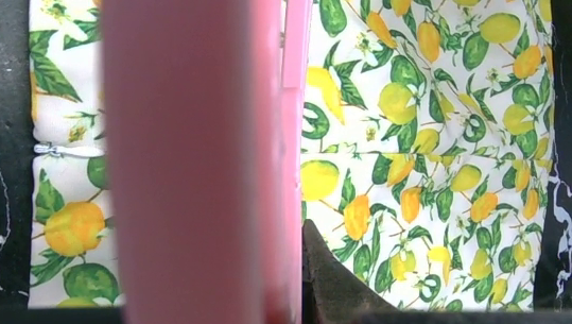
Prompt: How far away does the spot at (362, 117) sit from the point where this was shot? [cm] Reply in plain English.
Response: 23 centimeters from the camera.

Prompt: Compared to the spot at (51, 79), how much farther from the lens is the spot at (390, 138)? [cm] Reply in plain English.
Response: The gap is 6 centimeters.

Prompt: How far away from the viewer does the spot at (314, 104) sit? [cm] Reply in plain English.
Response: That's 22 centimeters.

